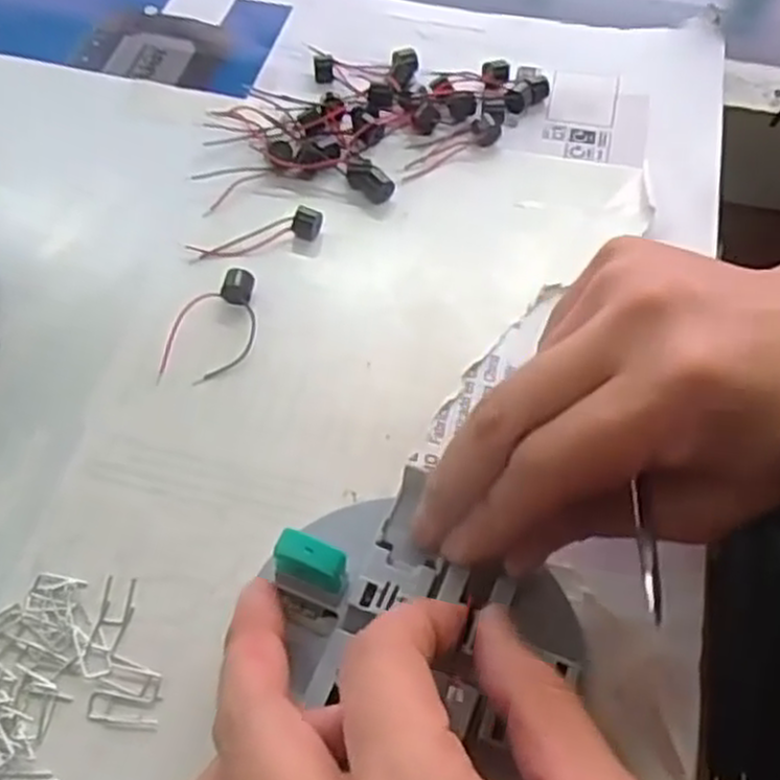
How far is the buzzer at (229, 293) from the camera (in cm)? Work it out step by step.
Endpoints: (231, 267), (203, 381)
Real size: about 4.5 cm
Apparent size = sqrt((231 - 203)^2 + (381 - 267)^2) = 117 px
Focal length: about 830 px
Depth = focal length * real size / apparent size = 830 * 4.5 / 117 = 31.9 cm
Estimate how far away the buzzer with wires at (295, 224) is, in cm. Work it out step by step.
Endpoints: (198, 259), (323, 216)
Real size: about 5.5 cm
Apparent size = sqrt((323 - 198)^2 + (259 - 216)^2) = 132 px
Depth = focal length * real size / apparent size = 830 * 5.5 / 132 = 34.6 cm
